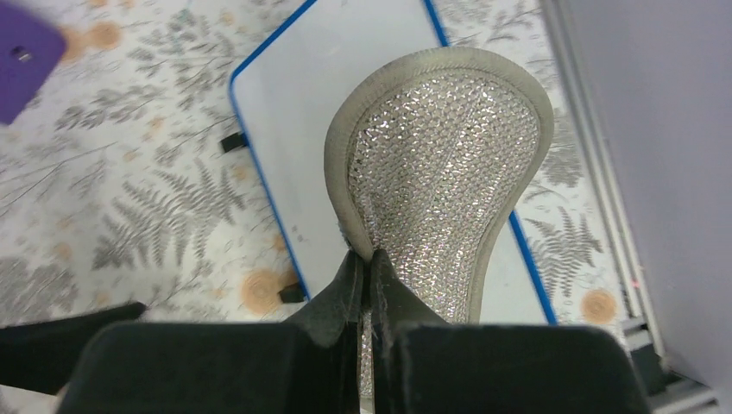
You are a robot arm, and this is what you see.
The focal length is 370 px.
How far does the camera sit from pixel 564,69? 43.4 cm
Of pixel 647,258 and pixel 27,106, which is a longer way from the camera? pixel 647,258
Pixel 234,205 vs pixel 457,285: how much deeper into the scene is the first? 21.9 cm
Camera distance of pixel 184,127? 37.3 cm
